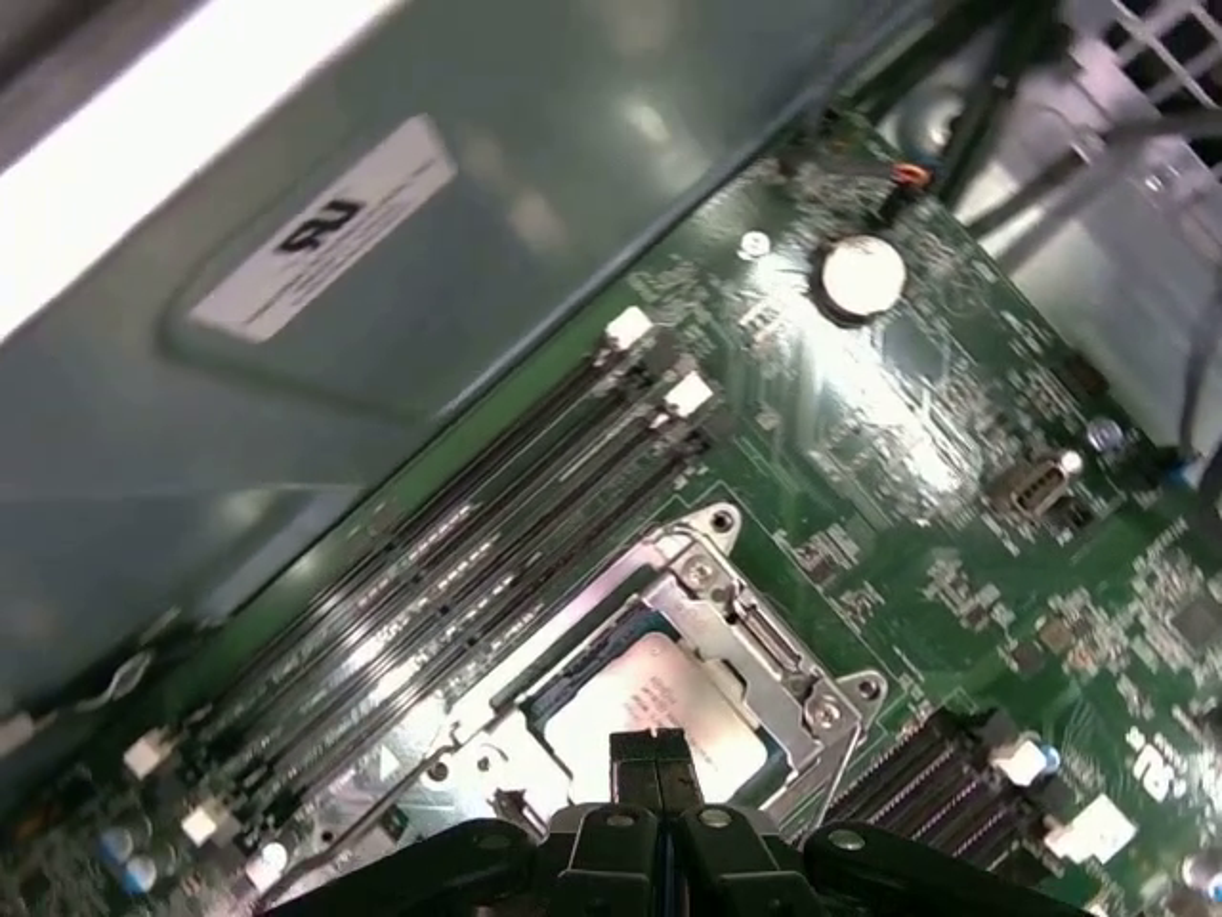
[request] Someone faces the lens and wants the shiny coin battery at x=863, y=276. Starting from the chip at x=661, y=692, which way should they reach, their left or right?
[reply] left
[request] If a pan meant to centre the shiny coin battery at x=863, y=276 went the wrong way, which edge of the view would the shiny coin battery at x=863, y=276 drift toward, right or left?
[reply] right
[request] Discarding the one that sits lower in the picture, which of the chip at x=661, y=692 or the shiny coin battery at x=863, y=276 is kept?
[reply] the shiny coin battery
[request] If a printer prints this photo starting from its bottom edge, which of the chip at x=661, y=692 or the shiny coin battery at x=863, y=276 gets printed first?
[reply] the chip
